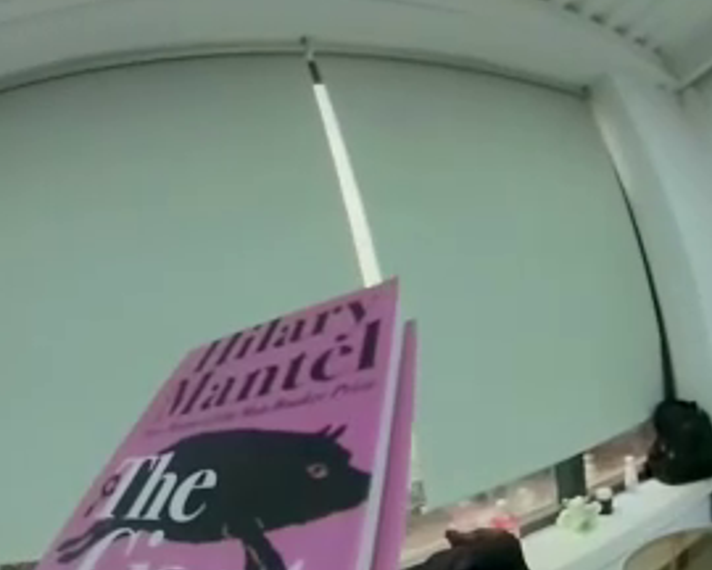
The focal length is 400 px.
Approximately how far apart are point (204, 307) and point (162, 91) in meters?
0.91

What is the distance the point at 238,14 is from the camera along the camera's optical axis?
1490 mm

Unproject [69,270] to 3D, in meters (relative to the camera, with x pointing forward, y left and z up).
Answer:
(1.081, 0.901, 0.088)

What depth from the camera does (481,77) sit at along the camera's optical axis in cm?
199.6

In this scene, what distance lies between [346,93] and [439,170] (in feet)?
1.58

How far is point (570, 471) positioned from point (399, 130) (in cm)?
156.7

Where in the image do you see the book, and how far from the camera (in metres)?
(251, 497), 0.105 metres

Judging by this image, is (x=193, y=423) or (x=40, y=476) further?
(x=40, y=476)

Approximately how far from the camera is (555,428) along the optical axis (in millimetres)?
1484

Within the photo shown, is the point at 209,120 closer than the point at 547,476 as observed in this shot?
Yes

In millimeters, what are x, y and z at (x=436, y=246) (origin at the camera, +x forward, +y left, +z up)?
(1516, -296, 144)

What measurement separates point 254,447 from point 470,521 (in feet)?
5.46

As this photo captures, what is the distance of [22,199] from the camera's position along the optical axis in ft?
3.62

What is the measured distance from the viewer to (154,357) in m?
1.08

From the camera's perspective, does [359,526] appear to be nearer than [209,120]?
Yes

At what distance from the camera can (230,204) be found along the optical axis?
1.33m

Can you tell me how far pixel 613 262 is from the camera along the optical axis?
1955 mm

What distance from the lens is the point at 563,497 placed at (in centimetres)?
152.3
